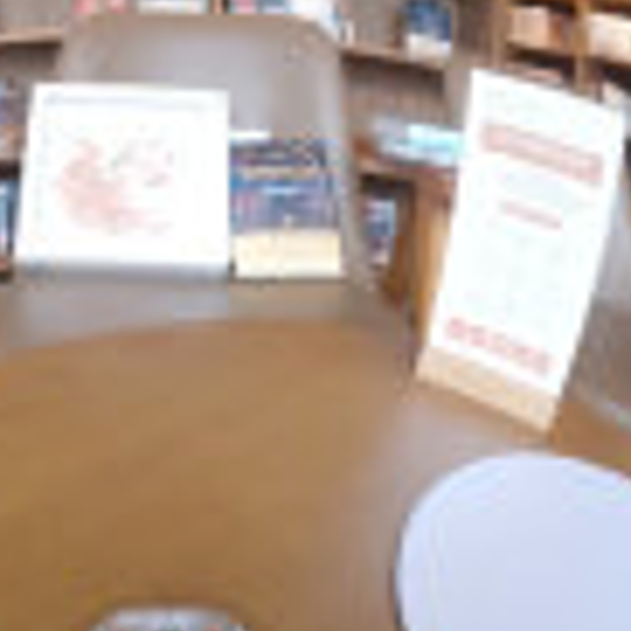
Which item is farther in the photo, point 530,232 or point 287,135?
point 287,135

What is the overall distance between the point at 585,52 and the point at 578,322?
9.728 feet

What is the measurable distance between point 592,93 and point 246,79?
260.5 centimetres

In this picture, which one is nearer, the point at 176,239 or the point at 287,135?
the point at 176,239

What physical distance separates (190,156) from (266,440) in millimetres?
642

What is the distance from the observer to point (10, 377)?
35.6cm

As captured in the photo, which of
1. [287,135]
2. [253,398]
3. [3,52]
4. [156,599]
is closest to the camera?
[156,599]

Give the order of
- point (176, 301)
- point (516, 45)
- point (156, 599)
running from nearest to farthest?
point (156, 599), point (176, 301), point (516, 45)

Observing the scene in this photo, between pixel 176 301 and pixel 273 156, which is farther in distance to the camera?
pixel 273 156

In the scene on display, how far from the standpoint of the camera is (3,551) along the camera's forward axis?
22.5 cm

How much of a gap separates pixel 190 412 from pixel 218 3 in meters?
1.626

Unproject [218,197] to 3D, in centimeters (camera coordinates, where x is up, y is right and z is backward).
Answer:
(17.7, -13.5, -88.2)

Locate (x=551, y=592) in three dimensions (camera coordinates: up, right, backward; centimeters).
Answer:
(-12.5, 12.3, -26.1)

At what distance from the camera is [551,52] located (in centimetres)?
299.9

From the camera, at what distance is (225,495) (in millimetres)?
289

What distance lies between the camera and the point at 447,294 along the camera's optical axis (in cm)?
43.0

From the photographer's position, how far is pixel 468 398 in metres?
0.422

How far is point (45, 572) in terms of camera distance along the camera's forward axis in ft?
0.723

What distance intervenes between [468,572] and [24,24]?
6.886 feet

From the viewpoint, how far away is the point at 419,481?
1.075ft

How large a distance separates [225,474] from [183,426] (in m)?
0.049

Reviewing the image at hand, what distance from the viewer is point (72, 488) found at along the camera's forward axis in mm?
272

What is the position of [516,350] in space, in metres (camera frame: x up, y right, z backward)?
(-0.018, 0.144, -0.416)
